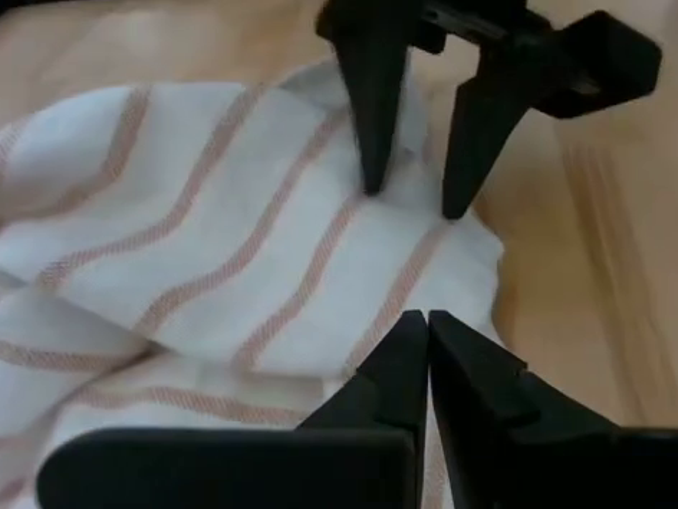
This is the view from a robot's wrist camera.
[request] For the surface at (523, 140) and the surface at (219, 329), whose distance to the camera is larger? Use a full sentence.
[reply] Comparing how far the surface at (523, 140) and the surface at (219, 329) are from the camera, the farther is the surface at (523, 140).
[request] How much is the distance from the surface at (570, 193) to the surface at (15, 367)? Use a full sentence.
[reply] In the real scene, the surface at (570, 193) and the surface at (15, 367) are separated by 25.7 centimetres, point to point.
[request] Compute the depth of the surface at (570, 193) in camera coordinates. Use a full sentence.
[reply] The surface at (570, 193) is at a depth of 23.3 centimetres.
